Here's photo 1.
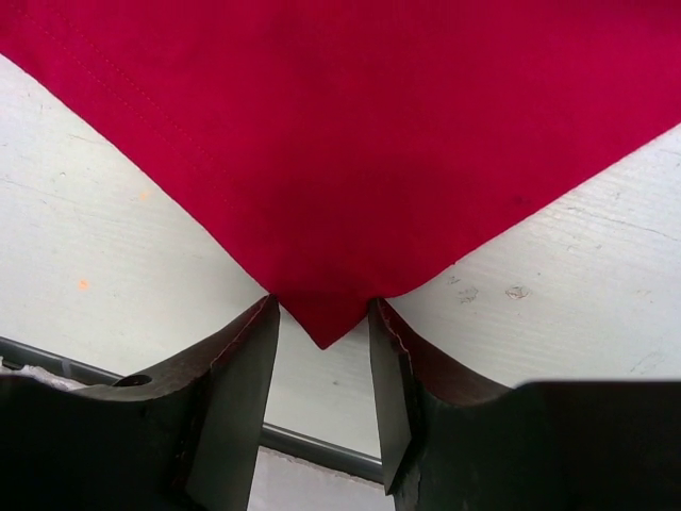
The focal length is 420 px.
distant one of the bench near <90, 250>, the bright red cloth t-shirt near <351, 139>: the bench
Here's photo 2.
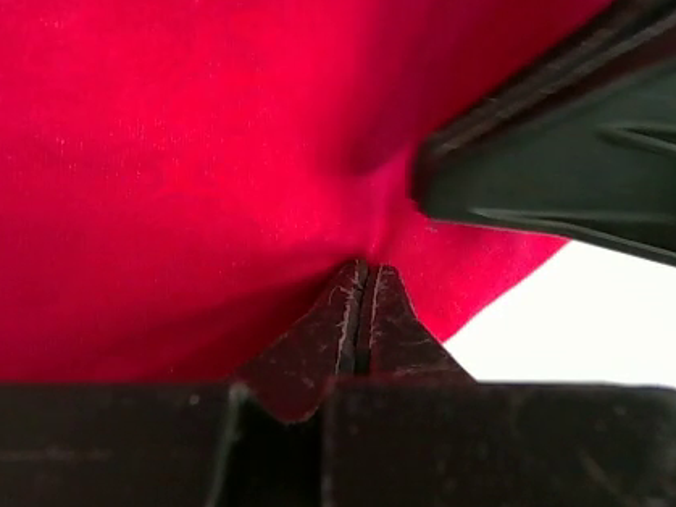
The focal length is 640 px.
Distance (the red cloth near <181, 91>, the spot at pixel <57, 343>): 4.5 centimetres
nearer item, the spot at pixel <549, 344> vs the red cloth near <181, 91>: the red cloth near <181, 91>
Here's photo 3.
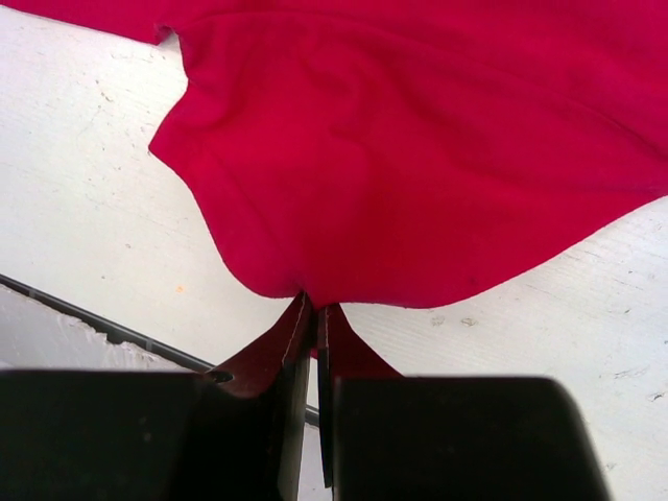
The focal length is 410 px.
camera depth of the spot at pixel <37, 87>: 21.5 centimetres
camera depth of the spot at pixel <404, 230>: 18.4 centimetres
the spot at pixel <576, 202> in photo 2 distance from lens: 12.2 centimetres
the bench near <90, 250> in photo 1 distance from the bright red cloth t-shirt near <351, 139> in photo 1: 11.6 centimetres
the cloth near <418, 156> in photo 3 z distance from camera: 17.1 centimetres
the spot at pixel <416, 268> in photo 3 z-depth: 19.0 centimetres
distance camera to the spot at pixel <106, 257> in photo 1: 16.5 centimetres
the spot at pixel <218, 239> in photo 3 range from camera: 20.9 centimetres
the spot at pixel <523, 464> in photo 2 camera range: 3.2 centimetres
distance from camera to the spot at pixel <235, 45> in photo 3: 17.0 centimetres
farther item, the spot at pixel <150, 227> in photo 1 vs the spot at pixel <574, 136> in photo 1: the spot at pixel <150, 227> in photo 1
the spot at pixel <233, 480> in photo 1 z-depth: 9.0 centimetres
